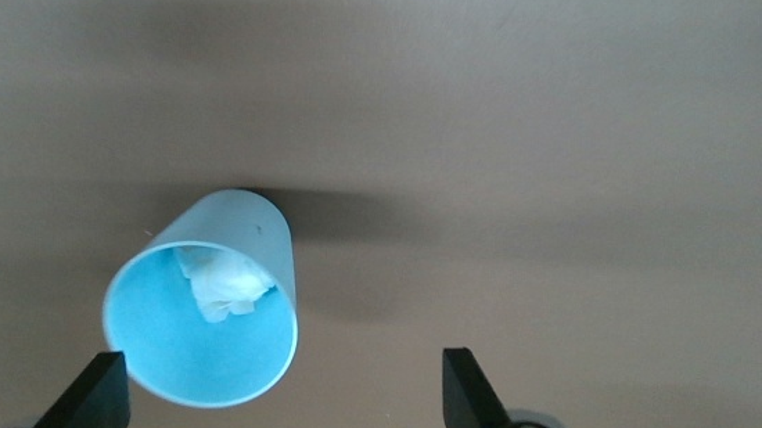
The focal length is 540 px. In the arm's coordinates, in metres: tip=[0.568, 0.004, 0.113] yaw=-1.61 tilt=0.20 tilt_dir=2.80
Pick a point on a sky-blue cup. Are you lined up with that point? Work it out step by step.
Sky-blue cup: at (197, 363)
Going straight down, the gripper lands at: (312, 206)
Error right in the image ≈ -0.050 m
Error up in the image ≈ -0.055 m
Image right, in the arm's axes = (cos(yaw), sin(yaw)) = (cos(-1.61), sin(-1.61)) = (-0.039, -0.999)
Image up, in the arm's axes = (-sin(yaw), cos(yaw)) = (0.999, -0.039)
Move = error right × image right + error up × image up = -0.050 × (-0.039, -0.999) + (-0.055) × (0.999, -0.039) = (-0.053, 0.052) m
Goal = tip + move = (0.568, 0.004) + (-0.053, 0.052) = (0.515, 0.056) m
Distance to move = √((-0.053)² + 0.052²) = 0.074 m
Lined up (within 0.02 m)? 0.074 ≥ 0.02, so no
